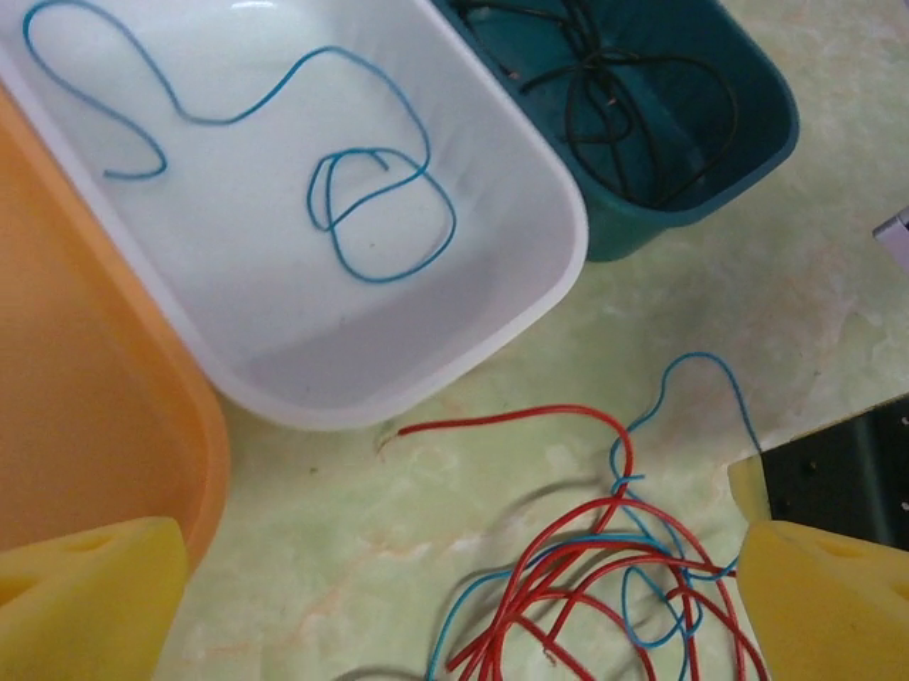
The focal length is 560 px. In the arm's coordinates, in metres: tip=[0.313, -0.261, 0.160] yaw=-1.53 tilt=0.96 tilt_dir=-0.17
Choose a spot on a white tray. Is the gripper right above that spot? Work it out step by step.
White tray: at (256, 327)
Spot straight below the gripper: (357, 552)
Offset right in the picture ≈ -0.051 m
Offset up in the picture ≈ 0.088 m
Picture right, in the arm's axes = (cos(yaw), sin(yaw)) = (cos(-1.53), sin(-1.53)) = (0.041, -0.999)
Picture up, in the arm's axes = (-sin(yaw), cos(yaw)) = (0.999, 0.041)
Move = offset right · picture right + offset up · picture up = -0.051 · (0.041, -0.999) + 0.088 · (0.999, 0.041) = (0.086, 0.055) m
New position = tip + move = (0.313, -0.261) + (0.086, 0.055) = (0.399, -0.206) m
Length of the move = √(0.086² + 0.055²) = 0.102 m
Lined up (within 0.02 m)? 0.102 ≥ 0.02, so no
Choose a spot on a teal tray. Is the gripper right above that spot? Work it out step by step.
Teal tray: at (753, 142)
Spot straight below the gripper: (357, 552)
Offset right in the picture ≈ 0.195 m
Offset up in the picture ≈ 0.218 m
Picture right, in the arm's axes = (cos(yaw), sin(yaw)) = (cos(-1.53), sin(-1.53)) = (0.041, -0.999)
Picture up, in the arm's axes = (-sin(yaw), cos(yaw)) = (0.999, 0.041)
Move = offset right · picture right + offset up · picture up = 0.195 · (0.041, -0.999) + 0.218 · (0.999, 0.041) = (0.226, -0.186) m
New position = tip + move = (0.313, -0.261) + (0.226, -0.186) = (0.539, -0.447) m
Length of the move = √(0.226² + (-0.186)²) = 0.293 m
Lined up (within 0.02 m)? 0.293 ≥ 0.02, so no
